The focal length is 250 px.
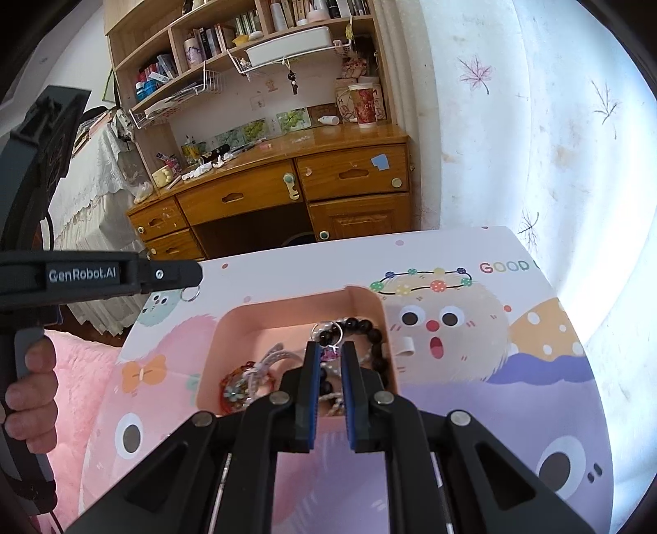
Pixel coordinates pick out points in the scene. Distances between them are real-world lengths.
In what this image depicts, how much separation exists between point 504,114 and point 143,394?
657mm

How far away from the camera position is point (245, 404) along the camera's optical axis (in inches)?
8.42

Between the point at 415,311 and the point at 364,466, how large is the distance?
0.170 meters

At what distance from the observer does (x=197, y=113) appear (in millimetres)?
982

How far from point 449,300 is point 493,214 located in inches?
8.96

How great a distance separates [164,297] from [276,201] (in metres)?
0.513

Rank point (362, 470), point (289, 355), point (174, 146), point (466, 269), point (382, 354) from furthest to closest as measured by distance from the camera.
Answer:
1. point (174, 146)
2. point (466, 269)
3. point (289, 355)
4. point (382, 354)
5. point (362, 470)

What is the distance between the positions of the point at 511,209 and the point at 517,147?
0.350ft

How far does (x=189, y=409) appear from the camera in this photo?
0.227 metres

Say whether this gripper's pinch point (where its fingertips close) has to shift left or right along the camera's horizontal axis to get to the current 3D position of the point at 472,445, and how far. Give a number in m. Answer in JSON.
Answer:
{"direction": "right", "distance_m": 0.036}

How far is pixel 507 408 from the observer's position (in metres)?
0.163

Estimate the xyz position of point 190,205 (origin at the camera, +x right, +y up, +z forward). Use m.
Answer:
(-0.523, 0.293, 0.808)

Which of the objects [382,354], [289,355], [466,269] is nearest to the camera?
[382,354]

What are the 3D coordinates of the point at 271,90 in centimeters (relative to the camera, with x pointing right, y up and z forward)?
(-27.9, 92.8, 92.6)

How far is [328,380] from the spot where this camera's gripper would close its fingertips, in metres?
0.100

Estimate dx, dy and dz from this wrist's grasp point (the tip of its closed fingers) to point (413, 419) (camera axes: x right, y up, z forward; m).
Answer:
(0.023, -0.003, -0.068)

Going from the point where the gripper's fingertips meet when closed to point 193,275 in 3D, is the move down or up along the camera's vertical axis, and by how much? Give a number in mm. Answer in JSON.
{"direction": "up", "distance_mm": 41}

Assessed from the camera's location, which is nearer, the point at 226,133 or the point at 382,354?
the point at 382,354

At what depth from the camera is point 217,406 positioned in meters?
0.212

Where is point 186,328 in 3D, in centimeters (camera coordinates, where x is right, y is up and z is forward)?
(-21.0, -6.7, 32.2)

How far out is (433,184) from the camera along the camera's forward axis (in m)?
0.502

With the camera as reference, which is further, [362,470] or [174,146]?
[174,146]

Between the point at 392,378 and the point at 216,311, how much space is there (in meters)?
0.262

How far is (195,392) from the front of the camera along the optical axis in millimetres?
242

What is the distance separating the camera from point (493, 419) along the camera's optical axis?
6.33 inches

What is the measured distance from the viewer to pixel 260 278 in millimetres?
367

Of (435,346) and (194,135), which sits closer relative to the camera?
(435,346)
